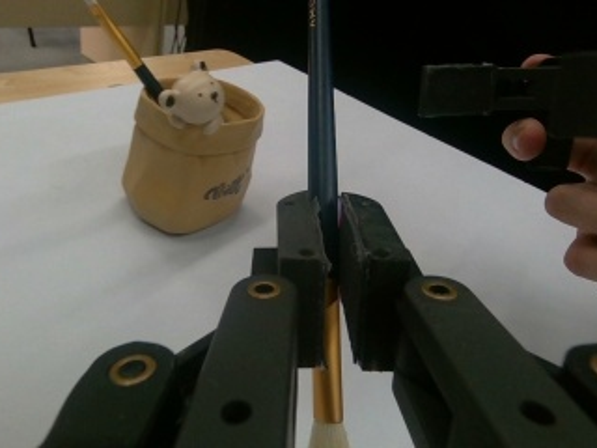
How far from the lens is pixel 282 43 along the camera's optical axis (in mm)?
1193

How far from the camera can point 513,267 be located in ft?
1.103

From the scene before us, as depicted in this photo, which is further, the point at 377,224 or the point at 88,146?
the point at 88,146

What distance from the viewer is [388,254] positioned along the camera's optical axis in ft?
0.260

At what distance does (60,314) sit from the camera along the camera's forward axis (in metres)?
0.193

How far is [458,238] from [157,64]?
1.361 feet

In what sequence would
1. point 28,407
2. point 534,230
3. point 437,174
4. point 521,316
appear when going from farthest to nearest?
point 437,174 → point 534,230 → point 521,316 → point 28,407

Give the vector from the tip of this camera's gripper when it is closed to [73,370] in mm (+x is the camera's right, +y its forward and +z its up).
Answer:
(-105, 63, -63)

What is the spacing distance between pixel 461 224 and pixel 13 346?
0.338m

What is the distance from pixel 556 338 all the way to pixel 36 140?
1.305 feet

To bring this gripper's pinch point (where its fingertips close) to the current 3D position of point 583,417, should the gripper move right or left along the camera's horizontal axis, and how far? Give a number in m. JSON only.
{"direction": "right", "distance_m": 0.028}

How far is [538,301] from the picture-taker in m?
0.309

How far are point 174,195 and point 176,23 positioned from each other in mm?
1761

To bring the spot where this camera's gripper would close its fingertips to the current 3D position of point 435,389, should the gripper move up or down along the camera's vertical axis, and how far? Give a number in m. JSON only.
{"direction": "down", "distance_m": 0.026}

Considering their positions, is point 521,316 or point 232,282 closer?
point 232,282

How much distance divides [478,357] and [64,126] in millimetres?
352

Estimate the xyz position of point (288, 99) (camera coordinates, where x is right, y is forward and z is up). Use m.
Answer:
(-0.013, 0.489, 0.150)

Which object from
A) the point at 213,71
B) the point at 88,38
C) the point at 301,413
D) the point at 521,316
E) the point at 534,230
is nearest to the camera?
the point at 301,413

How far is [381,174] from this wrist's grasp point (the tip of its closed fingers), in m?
0.302

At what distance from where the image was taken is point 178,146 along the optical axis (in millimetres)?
221

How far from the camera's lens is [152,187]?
0.239 metres

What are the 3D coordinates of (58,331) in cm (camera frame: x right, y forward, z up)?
(-11.3, 18.6, -5.0)

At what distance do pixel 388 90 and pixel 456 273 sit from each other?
75.2 cm

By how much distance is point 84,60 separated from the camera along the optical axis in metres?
1.988

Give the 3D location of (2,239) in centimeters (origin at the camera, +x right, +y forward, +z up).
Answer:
(-16.3, 21.7, -0.9)

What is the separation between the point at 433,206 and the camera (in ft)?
1.245
